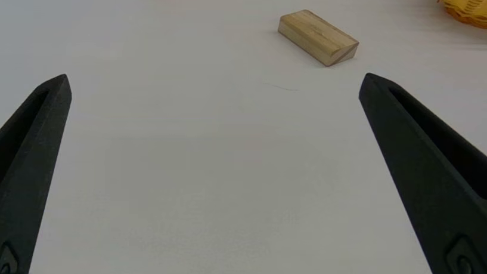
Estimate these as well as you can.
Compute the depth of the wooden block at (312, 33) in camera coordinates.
about 310 millimetres
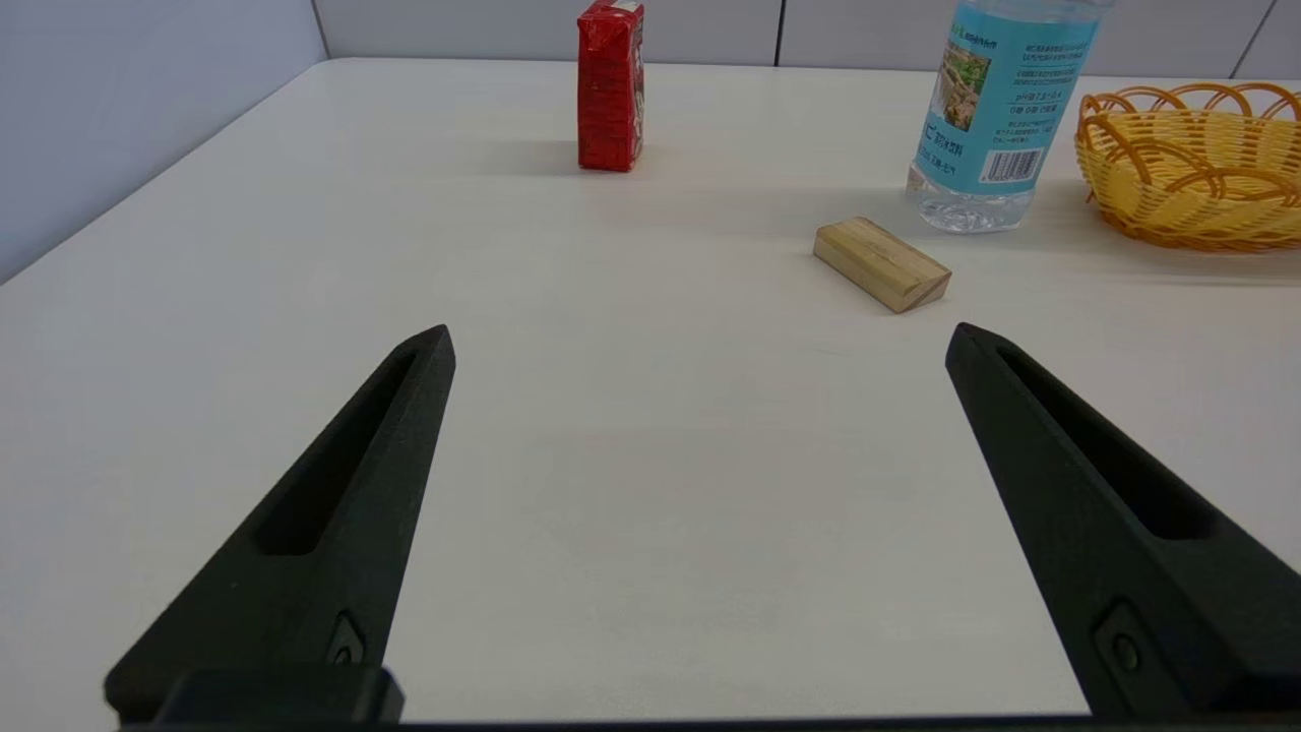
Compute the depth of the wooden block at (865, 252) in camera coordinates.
about 312 millimetres
